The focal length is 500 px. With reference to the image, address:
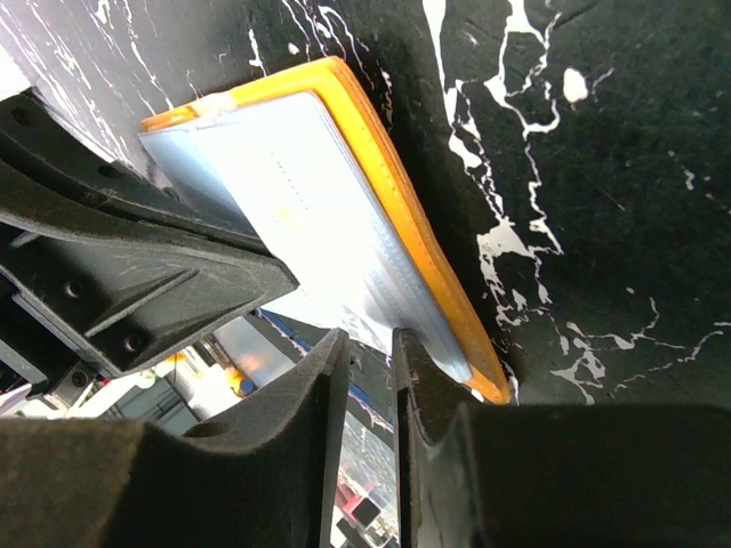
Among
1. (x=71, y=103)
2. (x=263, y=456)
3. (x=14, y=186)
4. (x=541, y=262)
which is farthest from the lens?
(x=71, y=103)

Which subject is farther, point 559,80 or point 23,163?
point 23,163

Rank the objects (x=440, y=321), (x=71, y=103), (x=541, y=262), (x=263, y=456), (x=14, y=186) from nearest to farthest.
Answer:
(x=263, y=456) → (x=541, y=262) → (x=440, y=321) → (x=14, y=186) → (x=71, y=103)

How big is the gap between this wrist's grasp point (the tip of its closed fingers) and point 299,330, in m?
0.169

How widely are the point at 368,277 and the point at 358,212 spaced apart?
2.6cm

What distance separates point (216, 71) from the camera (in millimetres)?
159

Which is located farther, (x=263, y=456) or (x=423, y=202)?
(x=423, y=202)

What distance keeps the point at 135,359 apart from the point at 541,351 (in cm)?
15.7

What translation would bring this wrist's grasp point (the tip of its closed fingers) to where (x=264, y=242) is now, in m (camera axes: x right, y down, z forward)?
(-0.037, -0.031, 0.033)

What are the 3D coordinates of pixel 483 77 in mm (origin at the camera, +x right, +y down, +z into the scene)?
(19, -32, 80)

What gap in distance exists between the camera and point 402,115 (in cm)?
10.2

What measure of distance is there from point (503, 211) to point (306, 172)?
0.052m

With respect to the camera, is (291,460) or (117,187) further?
(117,187)

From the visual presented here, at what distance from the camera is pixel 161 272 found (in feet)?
0.601

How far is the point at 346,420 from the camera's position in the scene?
1.249 feet

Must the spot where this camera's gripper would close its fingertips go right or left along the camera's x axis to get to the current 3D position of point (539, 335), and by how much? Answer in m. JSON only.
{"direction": "right", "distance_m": 0.040}

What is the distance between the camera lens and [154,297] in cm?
18.5

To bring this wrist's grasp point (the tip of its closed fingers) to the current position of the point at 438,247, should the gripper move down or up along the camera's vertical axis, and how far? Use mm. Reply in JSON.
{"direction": "up", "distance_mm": 25}

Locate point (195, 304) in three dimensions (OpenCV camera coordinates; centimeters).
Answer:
(-6.4, 1.2, 19.2)

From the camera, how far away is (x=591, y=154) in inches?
2.90

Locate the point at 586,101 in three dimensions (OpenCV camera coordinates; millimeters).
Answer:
(32, -25, 69)

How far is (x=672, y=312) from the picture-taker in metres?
0.080

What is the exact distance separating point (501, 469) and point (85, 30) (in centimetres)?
28.2

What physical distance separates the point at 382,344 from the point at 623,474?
14.0 centimetres

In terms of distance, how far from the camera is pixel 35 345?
18.7cm

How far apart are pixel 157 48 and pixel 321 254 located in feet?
0.341

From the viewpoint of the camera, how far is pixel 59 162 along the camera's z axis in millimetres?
183
